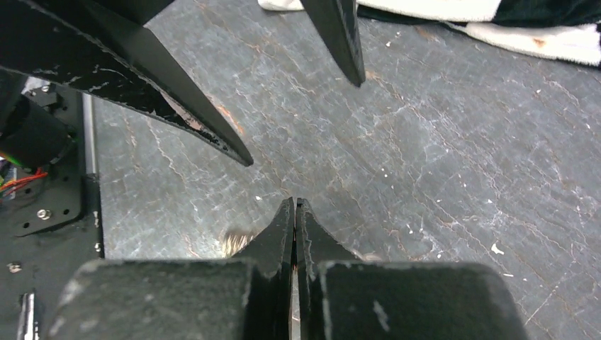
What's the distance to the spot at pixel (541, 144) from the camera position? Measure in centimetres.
31.4
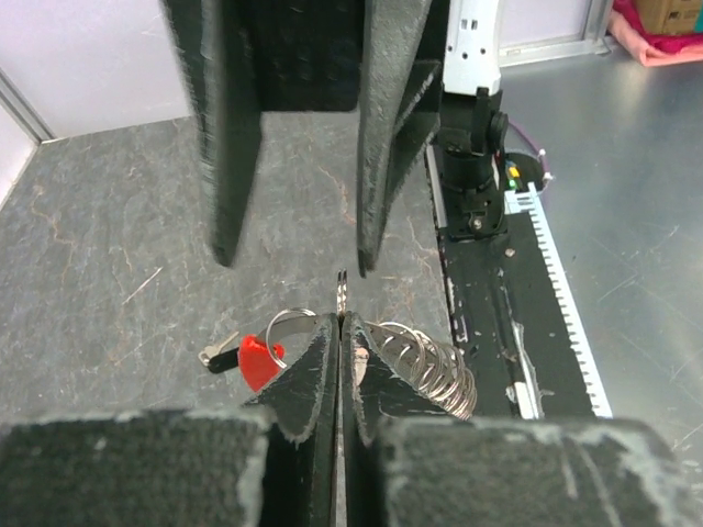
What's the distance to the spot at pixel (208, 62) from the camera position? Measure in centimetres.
13.4
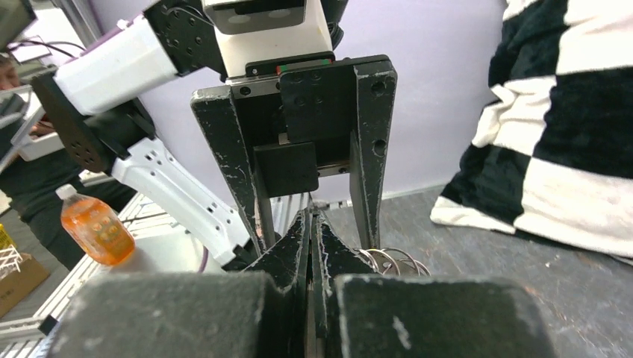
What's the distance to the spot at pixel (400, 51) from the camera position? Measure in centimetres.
61.0
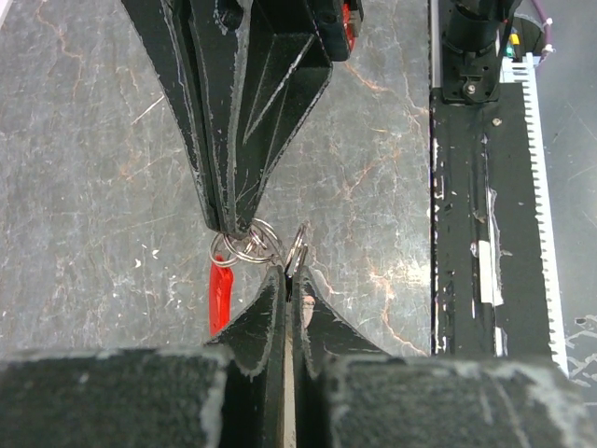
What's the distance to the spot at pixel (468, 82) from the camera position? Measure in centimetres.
51.1
